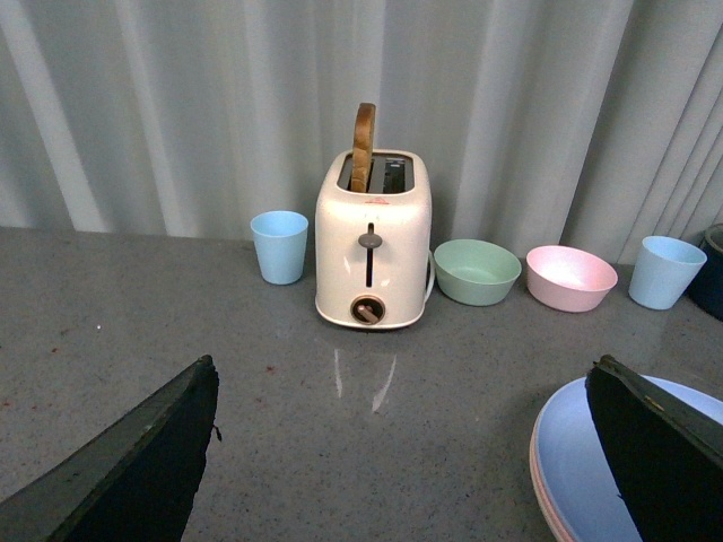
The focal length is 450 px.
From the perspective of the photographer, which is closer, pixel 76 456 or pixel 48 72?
pixel 76 456

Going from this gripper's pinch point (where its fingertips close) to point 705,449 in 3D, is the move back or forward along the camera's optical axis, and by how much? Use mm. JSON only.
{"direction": "back", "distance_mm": 31}

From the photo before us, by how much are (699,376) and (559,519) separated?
30.9cm

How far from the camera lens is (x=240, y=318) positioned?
1.869 feet

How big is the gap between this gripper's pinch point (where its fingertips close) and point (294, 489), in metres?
0.319

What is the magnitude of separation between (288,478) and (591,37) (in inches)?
23.36

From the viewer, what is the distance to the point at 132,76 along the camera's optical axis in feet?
1.976

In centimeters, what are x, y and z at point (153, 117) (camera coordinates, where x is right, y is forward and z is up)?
(-29.3, 63.1, 22.5)

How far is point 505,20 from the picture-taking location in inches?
21.64

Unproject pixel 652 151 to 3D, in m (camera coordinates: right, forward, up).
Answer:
(0.398, 0.610, 0.172)

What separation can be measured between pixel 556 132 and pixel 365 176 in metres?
0.290

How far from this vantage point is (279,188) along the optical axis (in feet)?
2.264

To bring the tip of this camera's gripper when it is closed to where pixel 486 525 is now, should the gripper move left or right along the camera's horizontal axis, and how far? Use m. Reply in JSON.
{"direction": "right", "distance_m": 0.090}

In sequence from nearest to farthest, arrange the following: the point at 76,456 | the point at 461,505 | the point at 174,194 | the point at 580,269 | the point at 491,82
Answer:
the point at 76,456 → the point at 461,505 → the point at 491,82 → the point at 580,269 → the point at 174,194

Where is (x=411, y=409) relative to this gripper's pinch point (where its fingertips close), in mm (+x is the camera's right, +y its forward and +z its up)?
(42, 350, -110)

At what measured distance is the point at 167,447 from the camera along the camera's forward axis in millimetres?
77

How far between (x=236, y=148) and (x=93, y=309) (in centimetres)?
30.0

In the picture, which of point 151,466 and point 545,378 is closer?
point 151,466

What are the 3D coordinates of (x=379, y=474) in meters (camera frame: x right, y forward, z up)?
(0.015, 0.388, -0.170)

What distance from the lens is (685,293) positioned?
652 mm

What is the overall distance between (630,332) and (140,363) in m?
0.593

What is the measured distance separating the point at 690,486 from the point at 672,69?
0.648 metres

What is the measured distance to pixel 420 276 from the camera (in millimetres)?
517

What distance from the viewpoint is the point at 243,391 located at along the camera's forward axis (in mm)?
465

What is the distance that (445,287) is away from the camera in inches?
24.44

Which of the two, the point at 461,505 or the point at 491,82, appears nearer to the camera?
the point at 461,505

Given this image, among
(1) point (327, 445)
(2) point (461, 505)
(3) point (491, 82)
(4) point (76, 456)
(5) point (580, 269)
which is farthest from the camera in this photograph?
(5) point (580, 269)
